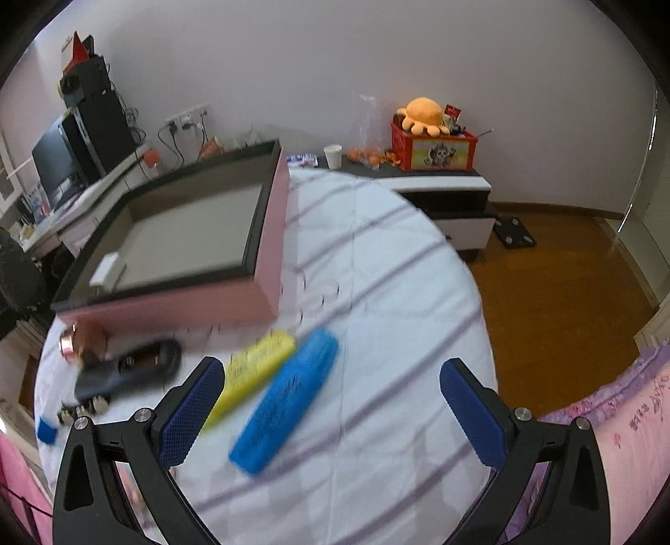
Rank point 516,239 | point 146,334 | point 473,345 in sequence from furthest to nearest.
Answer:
point 516,239, point 146,334, point 473,345

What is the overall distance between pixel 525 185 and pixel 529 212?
0.253 metres

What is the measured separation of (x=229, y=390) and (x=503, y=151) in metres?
1.533

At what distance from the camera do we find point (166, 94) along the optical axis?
0.734 metres

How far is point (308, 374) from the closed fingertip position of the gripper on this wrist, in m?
0.026

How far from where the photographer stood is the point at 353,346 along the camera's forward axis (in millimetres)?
167

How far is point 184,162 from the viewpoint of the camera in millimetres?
998

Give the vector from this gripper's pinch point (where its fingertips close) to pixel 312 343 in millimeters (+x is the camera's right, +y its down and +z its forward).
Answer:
(-12, -2, 30)

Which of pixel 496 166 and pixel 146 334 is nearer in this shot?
pixel 146 334

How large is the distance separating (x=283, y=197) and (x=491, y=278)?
1.105 m

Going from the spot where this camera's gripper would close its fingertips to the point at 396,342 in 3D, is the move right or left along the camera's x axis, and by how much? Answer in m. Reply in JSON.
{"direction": "right", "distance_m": 0.042}

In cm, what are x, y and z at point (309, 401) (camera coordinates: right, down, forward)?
(-1.3, 6.7, 14.2)

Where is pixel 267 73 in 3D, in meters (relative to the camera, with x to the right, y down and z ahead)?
(-0.253, -0.861, 0.755)

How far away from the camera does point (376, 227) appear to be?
238 mm

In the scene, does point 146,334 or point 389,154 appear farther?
point 389,154

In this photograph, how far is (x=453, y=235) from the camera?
0.989m

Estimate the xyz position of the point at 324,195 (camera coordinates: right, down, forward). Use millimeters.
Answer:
(-7, -105, 283)

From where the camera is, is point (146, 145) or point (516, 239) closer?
point (146, 145)

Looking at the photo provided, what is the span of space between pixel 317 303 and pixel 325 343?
0.137 feet

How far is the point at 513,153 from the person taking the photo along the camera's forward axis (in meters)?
1.006

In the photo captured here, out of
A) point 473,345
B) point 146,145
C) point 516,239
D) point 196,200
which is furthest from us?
point 516,239

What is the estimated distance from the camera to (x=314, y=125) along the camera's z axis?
37.47 inches

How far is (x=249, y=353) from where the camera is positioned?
161mm

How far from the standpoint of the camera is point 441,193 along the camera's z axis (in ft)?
2.848

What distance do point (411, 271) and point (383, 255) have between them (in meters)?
0.029

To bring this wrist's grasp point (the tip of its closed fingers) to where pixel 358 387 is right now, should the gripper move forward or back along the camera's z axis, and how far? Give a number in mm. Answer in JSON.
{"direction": "forward", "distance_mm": 19}

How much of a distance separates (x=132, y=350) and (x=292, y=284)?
0.157m
